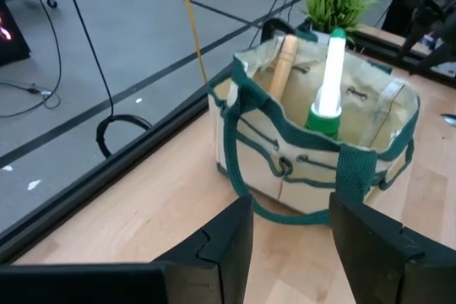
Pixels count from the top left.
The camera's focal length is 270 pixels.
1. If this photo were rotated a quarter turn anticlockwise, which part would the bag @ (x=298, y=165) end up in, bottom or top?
Top
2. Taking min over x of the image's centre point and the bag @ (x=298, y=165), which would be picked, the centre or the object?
The centre
